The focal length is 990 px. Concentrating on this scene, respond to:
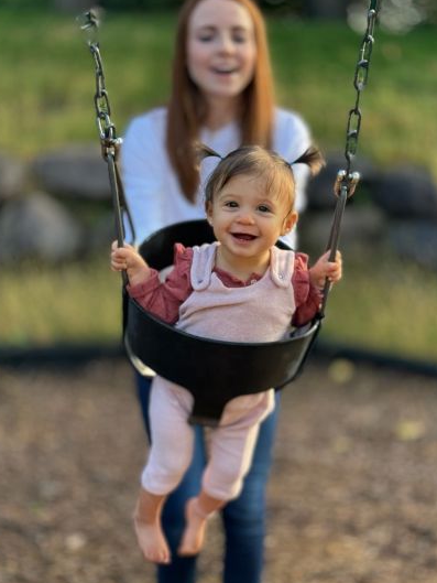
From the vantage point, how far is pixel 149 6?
938 cm

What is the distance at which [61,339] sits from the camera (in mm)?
5397

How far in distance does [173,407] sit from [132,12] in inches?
313

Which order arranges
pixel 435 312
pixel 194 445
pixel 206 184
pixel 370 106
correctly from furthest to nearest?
pixel 370 106 > pixel 435 312 > pixel 194 445 > pixel 206 184

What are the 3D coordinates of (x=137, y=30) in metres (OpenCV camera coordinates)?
(-0.66, -2.11, 8.09)

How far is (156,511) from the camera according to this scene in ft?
6.87

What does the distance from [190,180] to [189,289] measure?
52 cm

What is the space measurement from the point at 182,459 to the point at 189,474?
0.29m

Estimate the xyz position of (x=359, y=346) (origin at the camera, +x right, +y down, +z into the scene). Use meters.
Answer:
(0.76, 0.30, 5.31)

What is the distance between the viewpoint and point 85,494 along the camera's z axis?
386 centimetres

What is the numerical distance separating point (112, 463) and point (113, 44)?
4419 mm

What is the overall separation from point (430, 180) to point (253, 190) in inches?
179

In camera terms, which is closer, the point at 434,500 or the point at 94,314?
the point at 434,500

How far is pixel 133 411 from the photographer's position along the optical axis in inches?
186

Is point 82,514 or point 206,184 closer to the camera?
point 206,184

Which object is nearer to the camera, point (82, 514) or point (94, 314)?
point (82, 514)

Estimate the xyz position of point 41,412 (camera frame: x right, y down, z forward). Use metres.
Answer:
(-0.84, 0.57, 4.68)

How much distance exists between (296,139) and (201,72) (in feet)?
0.90

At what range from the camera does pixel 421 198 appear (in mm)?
6097

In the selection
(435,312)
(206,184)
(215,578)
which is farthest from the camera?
(435,312)

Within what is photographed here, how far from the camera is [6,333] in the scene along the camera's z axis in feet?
17.7

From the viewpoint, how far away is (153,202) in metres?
2.38

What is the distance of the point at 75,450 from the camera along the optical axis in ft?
14.1
